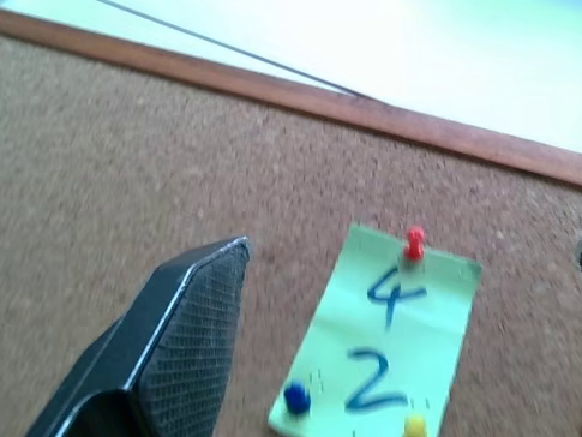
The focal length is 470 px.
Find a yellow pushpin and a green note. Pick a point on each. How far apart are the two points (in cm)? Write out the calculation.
Yellow pushpin: at (417, 435), depth ≈ 13.8 cm
Green note: at (376, 359), depth ≈ 15.6 cm
Difference in the image plane ≈ 2.1 cm
Depth difference = 15.6 - 13.8 = 1.8 cm
Straight-line distance = √(difference in the image plane² + depth difference²) = √(2.1² + 1.8²) = 2.8 cm
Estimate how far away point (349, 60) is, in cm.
23.0
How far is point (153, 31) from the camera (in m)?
0.25
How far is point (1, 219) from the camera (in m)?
0.19
